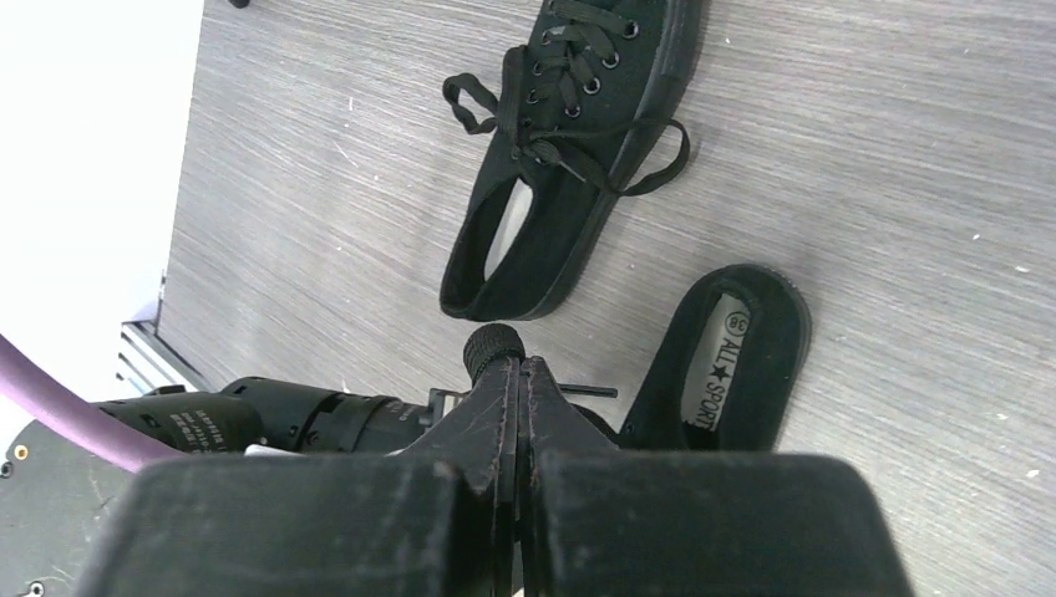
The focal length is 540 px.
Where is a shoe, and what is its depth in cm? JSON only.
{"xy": [709, 404], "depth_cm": 25.9}
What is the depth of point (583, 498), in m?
0.033
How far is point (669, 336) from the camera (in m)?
0.274
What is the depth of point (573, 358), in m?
0.352
